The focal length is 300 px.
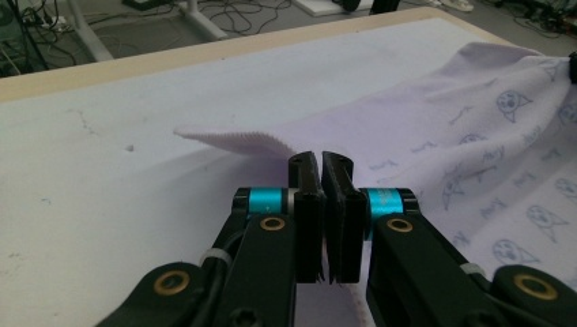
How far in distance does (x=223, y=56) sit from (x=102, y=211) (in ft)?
0.686

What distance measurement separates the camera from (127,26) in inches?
63.85

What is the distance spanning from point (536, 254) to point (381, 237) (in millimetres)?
198

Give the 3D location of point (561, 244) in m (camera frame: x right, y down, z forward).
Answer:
(0.191, 0.057, 0.206)

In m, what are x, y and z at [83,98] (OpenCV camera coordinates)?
(-0.172, -0.054, 0.246)

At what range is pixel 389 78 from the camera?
0.333 m

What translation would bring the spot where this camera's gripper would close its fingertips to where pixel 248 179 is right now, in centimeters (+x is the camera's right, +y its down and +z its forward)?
(-3.8, 0.4, 9.7)

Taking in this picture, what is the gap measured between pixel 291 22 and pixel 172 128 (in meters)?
1.933

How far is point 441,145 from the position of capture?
0.242m

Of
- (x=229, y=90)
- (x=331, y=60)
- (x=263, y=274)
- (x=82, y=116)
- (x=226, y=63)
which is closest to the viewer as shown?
(x=263, y=274)

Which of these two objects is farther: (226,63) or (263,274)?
(226,63)

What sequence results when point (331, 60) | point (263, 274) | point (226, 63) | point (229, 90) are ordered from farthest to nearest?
point (331, 60), point (226, 63), point (229, 90), point (263, 274)

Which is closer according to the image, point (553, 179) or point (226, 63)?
point (553, 179)

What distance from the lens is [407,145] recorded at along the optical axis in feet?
0.790

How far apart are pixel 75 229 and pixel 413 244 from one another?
7.27 inches

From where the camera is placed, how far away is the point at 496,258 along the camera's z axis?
190 mm

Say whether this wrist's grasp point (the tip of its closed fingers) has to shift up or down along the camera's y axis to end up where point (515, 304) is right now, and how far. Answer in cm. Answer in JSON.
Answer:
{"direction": "down", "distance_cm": 1.7}

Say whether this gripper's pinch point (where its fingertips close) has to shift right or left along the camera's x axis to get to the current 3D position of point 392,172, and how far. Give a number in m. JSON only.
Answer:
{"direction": "right", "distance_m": 0.068}

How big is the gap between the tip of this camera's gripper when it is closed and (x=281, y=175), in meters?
0.104

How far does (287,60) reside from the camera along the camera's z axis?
33.0cm

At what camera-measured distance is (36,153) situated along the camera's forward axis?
0.664 feet

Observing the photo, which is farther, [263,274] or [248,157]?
[248,157]

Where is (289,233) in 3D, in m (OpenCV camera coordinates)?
(0.000, 0.016, 0.067)

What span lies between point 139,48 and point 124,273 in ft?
5.308

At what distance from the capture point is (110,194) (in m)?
0.188

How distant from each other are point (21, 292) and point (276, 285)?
16.5 centimetres

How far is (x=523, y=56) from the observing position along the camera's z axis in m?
0.282
